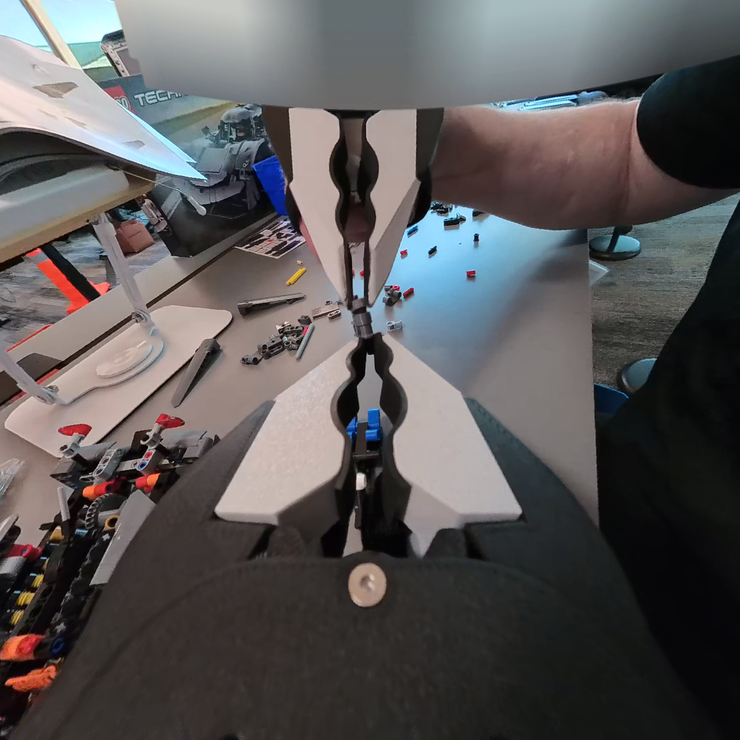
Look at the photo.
Of the point at (40, 69) and the point at (724, 614), is the latter farther from the camera?
No
Estimate the true distance between the point at (638, 182) and the point at (195, 330). No need to be exact.
0.49 meters
Please verify whether the lens is less than 2 meters from the point at (15, 22).
No
For my depth test, please say which of the point at (638, 182) and the point at (330, 544) is the farther object.
The point at (638, 182)
Taking 0.4 meters as the threshold, is the point at (538, 182) beyond it from the camera?
No
Looking at this photo, what's the depth of the point at (195, 330)? No need to be exact.
0.40 meters
From the point at (330, 544), how far is the point at (724, 614)? No need to be exact.
0.19 meters
